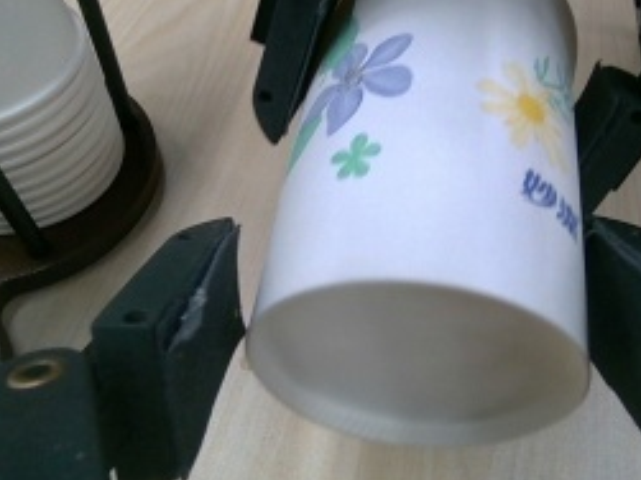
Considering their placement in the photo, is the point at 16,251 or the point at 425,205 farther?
the point at 16,251

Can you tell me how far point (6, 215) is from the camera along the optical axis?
0.17 m

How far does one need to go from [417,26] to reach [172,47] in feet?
0.70

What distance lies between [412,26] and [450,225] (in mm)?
43

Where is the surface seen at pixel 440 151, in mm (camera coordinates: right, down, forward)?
(18, -13, 81)

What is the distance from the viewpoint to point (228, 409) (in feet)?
0.59

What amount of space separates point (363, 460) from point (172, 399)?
0.12m

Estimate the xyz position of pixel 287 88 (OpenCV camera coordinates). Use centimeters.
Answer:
(-0.7, -3.2, 11.6)

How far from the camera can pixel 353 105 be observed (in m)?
0.09

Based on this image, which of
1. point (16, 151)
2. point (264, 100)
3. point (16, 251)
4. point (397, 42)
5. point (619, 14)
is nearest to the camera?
point (397, 42)

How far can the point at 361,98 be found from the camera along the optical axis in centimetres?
9.2

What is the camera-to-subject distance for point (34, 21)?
0.16 m

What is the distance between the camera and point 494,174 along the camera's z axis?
0.08 meters

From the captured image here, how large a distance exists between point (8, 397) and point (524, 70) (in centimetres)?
8.9

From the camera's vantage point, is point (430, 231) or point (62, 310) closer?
point (430, 231)

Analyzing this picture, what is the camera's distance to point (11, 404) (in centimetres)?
6.2

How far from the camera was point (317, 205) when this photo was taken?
84 mm

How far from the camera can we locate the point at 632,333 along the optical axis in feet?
0.26

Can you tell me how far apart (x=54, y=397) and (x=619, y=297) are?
7.6 cm

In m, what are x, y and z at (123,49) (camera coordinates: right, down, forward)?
(-0.097, -0.094, 0.276)

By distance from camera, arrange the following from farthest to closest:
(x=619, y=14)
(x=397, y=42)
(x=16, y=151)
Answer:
(x=619, y=14) → (x=16, y=151) → (x=397, y=42)

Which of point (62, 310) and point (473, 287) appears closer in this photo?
point (473, 287)

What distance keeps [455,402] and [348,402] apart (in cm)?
1.9
